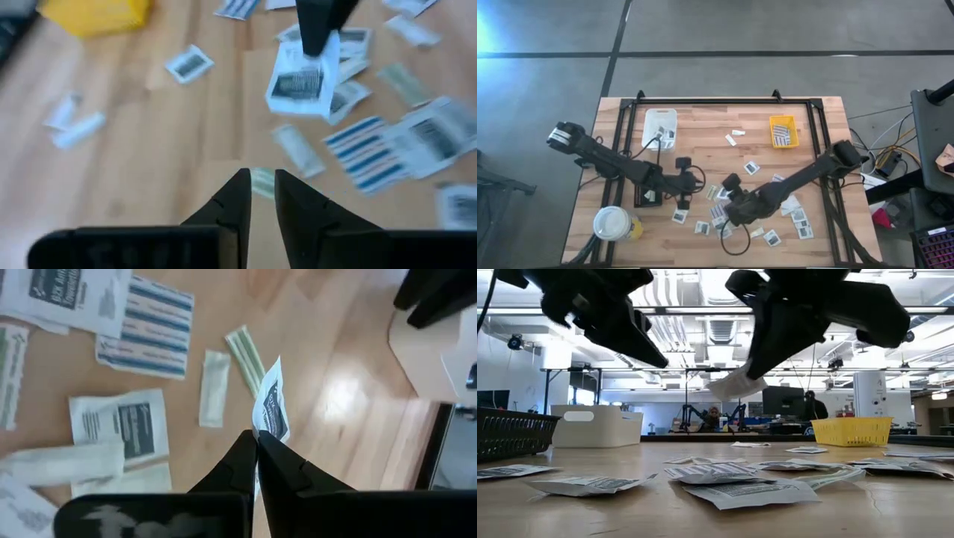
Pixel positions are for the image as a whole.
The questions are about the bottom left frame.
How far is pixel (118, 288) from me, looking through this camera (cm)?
15.1 cm
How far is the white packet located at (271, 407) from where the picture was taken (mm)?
125 mm
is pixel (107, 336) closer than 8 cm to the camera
no
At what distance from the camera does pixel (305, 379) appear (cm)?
25.7 cm
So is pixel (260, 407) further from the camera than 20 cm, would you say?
no
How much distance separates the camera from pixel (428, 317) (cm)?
12.6 cm
